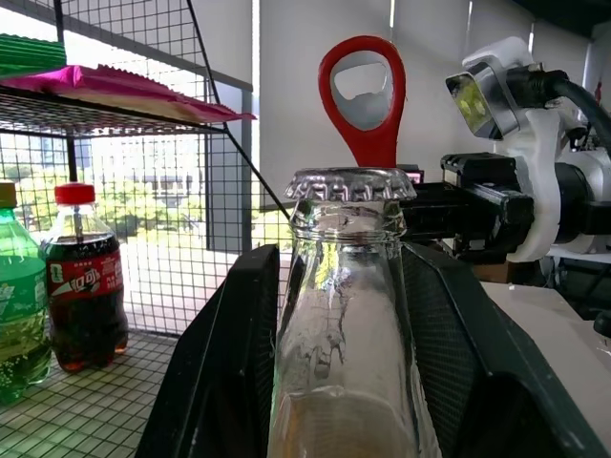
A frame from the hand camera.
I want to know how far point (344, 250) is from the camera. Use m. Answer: 0.089
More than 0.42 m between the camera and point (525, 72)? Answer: No
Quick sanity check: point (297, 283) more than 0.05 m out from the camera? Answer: Yes
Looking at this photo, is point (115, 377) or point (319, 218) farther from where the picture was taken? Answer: point (115, 377)
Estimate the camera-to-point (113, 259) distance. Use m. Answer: 0.319
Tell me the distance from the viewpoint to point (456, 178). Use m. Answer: 0.197
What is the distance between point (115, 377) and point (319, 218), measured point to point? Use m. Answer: 0.303
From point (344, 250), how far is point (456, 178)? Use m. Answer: 0.132
